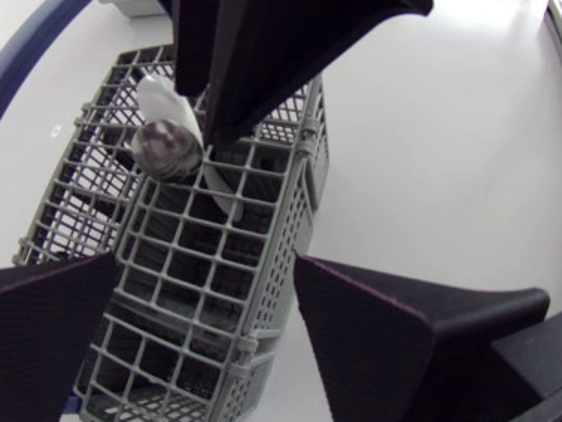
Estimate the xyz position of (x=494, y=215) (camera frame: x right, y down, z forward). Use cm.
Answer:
(17.9, 0.9, 24.1)

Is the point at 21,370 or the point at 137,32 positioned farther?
the point at 137,32

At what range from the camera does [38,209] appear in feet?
0.544

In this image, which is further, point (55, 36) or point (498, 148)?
point (498, 148)

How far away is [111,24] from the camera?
428 millimetres

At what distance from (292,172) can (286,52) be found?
7.1 cm

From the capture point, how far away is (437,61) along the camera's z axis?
29.9 cm

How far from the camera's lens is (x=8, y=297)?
0.146 feet

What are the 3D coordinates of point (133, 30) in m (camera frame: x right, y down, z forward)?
(-0.207, -0.262, 0.405)

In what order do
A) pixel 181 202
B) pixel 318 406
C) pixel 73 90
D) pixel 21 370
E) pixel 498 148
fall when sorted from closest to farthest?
pixel 21 370 → pixel 181 202 → pixel 318 406 → pixel 498 148 → pixel 73 90

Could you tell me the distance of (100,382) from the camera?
0.425ft

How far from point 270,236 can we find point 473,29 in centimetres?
35.8

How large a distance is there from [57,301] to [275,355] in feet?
0.649

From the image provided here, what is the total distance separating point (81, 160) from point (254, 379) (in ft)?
0.568

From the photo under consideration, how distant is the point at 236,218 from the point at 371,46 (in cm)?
26.9

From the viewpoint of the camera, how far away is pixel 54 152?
1.138ft

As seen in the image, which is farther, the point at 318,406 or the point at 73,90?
the point at 73,90

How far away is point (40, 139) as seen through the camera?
0.363m

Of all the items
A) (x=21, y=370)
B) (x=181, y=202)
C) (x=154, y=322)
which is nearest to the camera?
(x=21, y=370)

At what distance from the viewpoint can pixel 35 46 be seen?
0.239 feet

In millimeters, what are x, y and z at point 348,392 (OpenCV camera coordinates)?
(18, 43, 72)

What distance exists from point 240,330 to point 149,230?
0.067 m

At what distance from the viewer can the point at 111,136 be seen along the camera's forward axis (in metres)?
0.179
